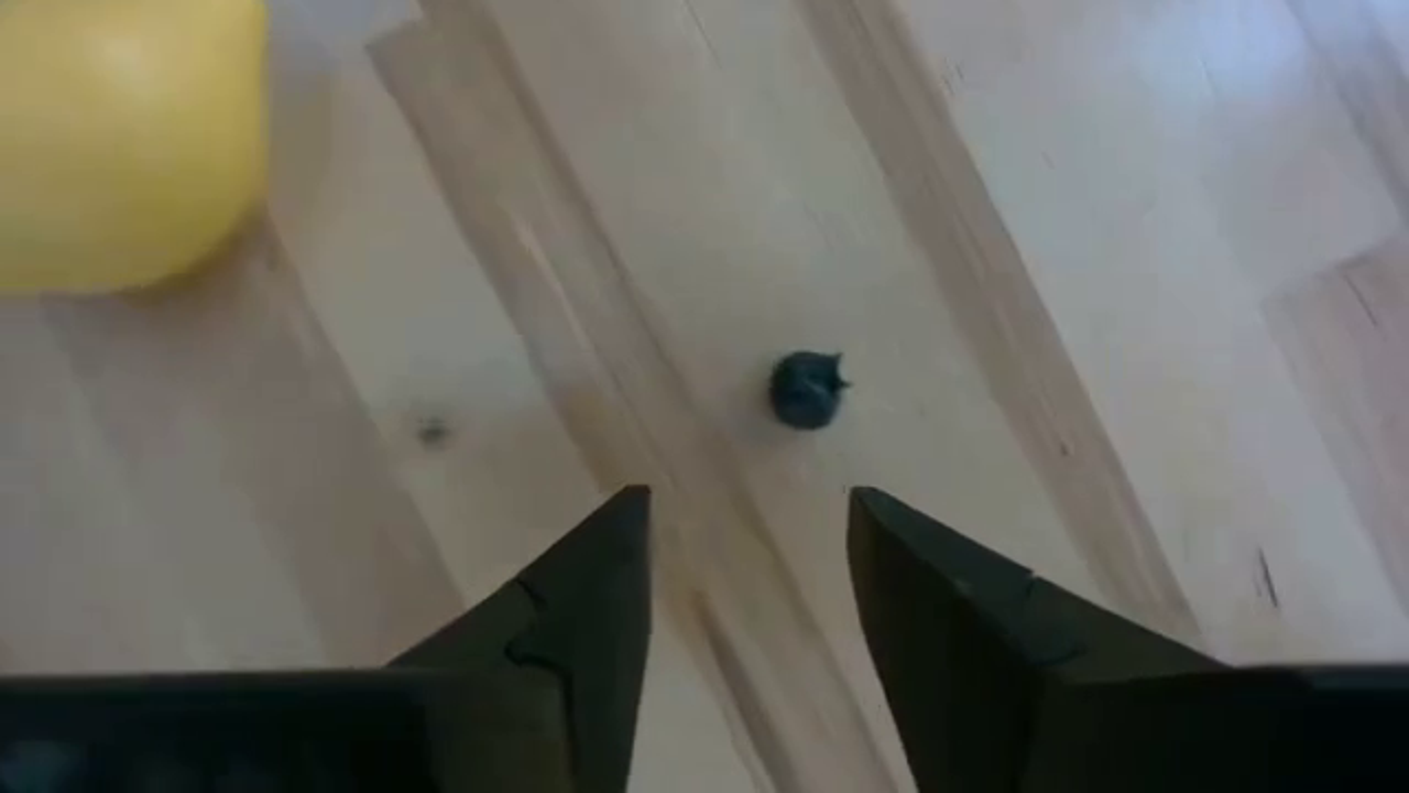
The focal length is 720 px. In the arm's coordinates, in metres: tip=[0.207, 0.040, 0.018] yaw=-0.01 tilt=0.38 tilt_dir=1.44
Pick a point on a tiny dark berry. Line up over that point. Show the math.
Tiny dark berry: at (809, 386)
Spot straight below the gripper: (745, 491)
Gap right in the picture ≈ 0.013 m
Gap up in the picture ≈ 0.021 m
Picture right, in the arm's axes = (cos(yaw), sin(yaw)) = (cos(-0.01), sin(-0.01)) = (1.000, -0.010)
Picture up, in the arm's axes = (-sin(yaw), cos(yaw)) = (0.010, 1.000)
Move = gap right × picture right + gap up × picture up = 0.013 × (1.000, -0.010) + 0.021 × (0.010, 1.000) = (0.013, 0.021) m
Goal = tip + move = (0.207, 0.040) + (0.013, 0.021) = (0.220, 0.061) m
Distance to move = √(0.013² + 0.021²) = 0.025 m
Lined up to begin with (within 0.02 m)? 0.025 ≥ 0.02, so no
